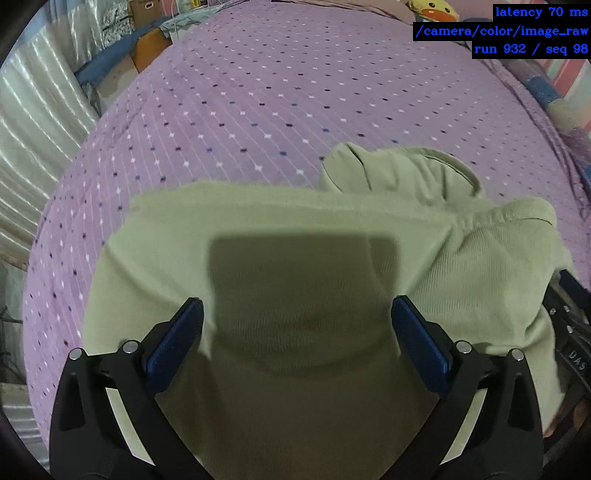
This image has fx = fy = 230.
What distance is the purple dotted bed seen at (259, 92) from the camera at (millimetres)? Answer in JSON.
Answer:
{"estimate_mm": 326}
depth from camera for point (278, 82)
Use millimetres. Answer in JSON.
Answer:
{"estimate_mm": 339}
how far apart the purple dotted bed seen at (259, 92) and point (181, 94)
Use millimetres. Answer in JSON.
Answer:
{"estimate_mm": 161}
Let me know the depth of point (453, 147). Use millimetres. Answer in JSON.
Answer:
{"estimate_mm": 296}
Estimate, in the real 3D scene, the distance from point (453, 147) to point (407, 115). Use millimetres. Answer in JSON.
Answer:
{"estimate_mm": 96}
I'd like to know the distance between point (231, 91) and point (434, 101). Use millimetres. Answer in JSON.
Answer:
{"estimate_mm": 398}
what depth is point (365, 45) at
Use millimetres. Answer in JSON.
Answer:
{"estimate_mm": 435}
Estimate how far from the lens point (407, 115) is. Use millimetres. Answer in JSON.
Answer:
{"estimate_mm": 316}
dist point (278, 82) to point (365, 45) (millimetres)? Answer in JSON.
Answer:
{"estimate_mm": 341}
